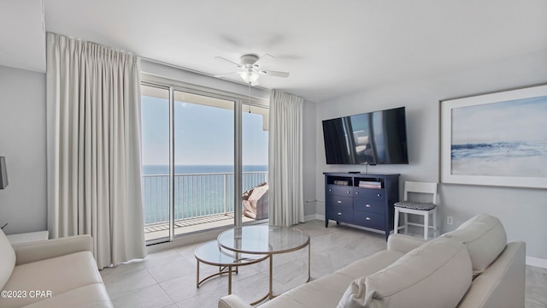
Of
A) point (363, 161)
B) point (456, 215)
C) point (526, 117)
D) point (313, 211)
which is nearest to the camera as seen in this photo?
point (526, 117)

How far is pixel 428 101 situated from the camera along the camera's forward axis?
3.66m

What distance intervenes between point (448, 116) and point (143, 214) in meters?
4.13

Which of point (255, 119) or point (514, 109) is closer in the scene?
point (514, 109)

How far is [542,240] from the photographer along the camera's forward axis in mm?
2754

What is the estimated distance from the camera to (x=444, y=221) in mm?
3463

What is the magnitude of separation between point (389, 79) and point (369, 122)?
701 millimetres

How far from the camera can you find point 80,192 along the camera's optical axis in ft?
8.43

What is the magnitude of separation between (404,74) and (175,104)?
3287 millimetres

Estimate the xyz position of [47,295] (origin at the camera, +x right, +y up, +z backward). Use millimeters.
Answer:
(-1246, -780, -1383)

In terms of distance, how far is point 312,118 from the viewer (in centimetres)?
516

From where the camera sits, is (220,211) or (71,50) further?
(220,211)

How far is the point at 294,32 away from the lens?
245 centimetres

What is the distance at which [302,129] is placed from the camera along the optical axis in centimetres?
484

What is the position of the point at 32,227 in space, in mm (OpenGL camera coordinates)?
(-2337, -707, -2428)

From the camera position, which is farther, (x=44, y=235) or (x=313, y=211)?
(x=313, y=211)

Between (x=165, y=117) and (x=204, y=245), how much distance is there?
1.85 metres

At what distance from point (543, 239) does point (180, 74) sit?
473cm

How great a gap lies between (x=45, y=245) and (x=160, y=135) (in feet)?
5.83

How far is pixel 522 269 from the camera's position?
4.85 feet

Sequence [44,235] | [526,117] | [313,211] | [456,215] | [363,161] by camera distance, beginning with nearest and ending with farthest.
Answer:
[44,235] → [526,117] → [456,215] → [363,161] → [313,211]

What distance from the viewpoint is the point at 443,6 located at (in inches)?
79.7

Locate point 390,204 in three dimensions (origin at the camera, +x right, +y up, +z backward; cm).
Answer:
(173, -75, -371)
